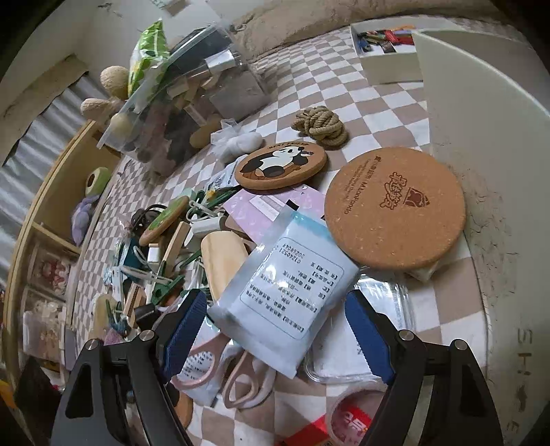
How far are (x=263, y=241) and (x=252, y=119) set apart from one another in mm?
303

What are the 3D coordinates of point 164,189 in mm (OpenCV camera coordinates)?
(-248, -102, 411)

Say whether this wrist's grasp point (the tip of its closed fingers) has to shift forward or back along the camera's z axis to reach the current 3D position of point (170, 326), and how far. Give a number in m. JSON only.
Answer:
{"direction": "back", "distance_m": 0.053}

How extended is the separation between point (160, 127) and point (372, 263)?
444 mm

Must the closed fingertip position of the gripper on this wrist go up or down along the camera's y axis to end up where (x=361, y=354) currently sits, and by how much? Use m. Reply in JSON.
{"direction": "down", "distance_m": 0.038}

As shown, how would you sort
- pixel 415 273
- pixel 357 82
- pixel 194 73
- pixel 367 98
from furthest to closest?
pixel 194 73
pixel 357 82
pixel 367 98
pixel 415 273

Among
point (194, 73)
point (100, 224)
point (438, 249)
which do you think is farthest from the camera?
point (100, 224)

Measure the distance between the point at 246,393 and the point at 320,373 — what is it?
0.067 meters

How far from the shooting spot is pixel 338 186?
142mm

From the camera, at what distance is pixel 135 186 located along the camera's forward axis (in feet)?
1.751

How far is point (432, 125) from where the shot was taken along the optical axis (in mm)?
107

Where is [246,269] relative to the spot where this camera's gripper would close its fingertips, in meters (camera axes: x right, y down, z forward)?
(-0.020, -0.015, 0.001)

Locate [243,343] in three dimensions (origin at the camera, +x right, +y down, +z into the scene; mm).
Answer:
(-19, 63, 112)

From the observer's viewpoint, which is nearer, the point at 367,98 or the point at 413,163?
the point at 413,163

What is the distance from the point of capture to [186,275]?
0.222 metres

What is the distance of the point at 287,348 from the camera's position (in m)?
0.107

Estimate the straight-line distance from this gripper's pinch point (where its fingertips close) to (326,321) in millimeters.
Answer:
39

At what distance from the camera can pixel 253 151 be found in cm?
26.5

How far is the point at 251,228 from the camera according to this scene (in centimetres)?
16.7

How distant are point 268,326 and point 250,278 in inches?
1.24

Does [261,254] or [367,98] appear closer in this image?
[261,254]

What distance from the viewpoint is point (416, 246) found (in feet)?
0.315

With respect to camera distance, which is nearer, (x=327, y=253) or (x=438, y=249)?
(x=438, y=249)

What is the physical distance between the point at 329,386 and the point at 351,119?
0.266 m

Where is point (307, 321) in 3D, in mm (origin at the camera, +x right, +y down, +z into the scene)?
(17, 48, 111)

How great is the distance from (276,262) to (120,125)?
43.1 cm

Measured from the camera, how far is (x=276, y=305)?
119mm
